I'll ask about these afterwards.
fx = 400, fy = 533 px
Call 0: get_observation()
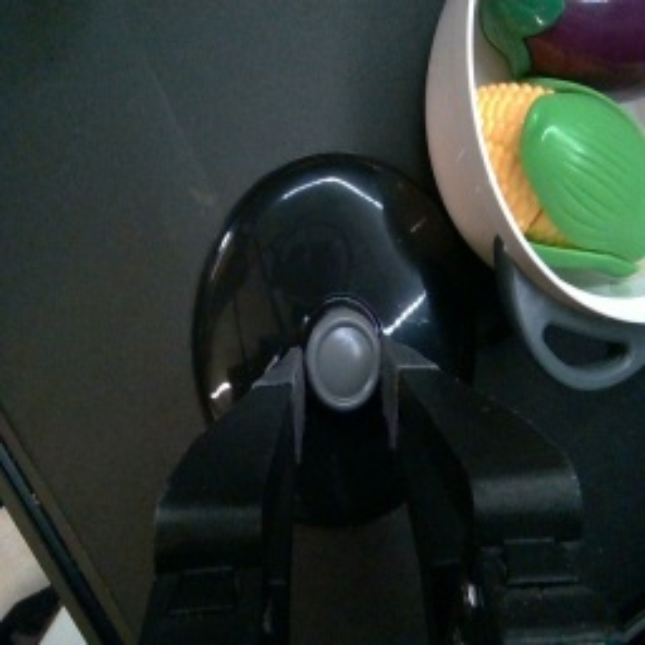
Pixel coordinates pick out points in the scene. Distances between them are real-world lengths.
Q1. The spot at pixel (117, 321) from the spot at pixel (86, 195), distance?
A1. Roughly 0.042 metres

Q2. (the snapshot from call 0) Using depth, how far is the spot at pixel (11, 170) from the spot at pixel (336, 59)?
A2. Roughly 0.142 metres

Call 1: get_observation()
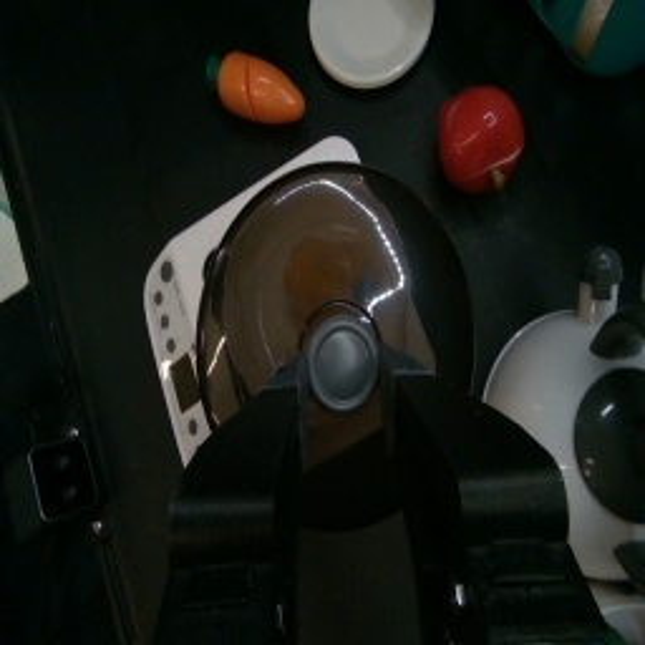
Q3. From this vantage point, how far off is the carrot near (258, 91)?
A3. Roughly 0.307 metres

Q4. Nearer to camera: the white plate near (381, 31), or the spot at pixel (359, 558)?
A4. The spot at pixel (359, 558)

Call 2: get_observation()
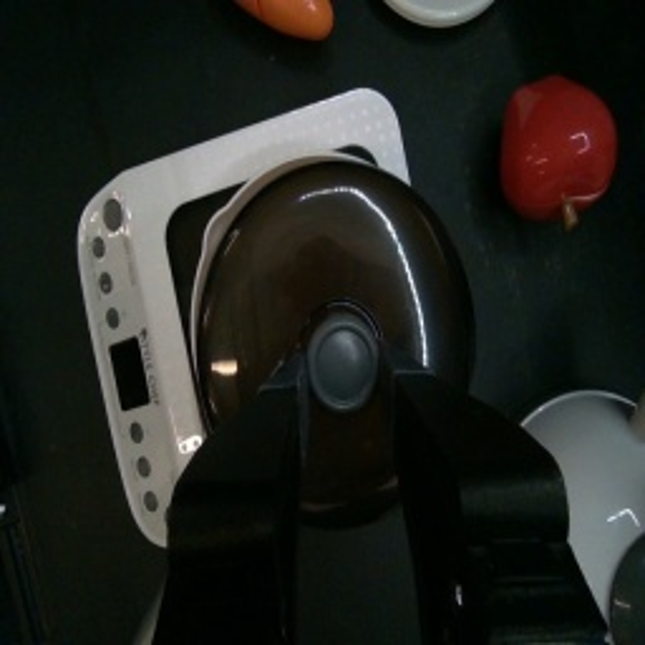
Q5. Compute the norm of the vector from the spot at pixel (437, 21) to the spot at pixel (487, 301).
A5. Roughly 0.126 metres

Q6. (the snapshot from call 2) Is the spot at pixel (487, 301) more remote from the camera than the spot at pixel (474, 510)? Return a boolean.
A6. True

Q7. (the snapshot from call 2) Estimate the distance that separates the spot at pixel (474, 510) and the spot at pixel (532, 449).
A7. Roughly 0.017 metres

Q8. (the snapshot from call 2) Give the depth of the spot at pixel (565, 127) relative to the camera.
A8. Roughly 0.196 metres

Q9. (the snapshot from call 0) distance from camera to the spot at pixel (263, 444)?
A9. Roughly 0.086 metres

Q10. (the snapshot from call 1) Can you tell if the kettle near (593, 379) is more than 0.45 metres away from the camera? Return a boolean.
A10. False

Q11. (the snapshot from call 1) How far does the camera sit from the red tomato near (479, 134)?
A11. Roughly 0.261 metres

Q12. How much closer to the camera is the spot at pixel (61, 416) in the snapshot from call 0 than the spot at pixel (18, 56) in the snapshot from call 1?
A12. 0.217 metres

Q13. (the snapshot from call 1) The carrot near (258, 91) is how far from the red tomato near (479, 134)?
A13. Roughly 0.167 metres

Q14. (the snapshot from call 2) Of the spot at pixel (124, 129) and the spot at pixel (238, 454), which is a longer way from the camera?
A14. The spot at pixel (124, 129)

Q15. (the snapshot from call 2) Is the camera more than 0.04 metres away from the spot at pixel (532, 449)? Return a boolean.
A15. True

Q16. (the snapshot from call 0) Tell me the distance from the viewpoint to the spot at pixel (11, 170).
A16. Roughly 0.163 metres

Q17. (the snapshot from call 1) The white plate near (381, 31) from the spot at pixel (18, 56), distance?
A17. Roughly 0.353 metres

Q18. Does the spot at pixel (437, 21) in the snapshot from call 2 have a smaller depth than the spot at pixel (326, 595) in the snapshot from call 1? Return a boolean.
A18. True

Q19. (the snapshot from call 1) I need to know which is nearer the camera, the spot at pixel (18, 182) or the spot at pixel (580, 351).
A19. The spot at pixel (580, 351)

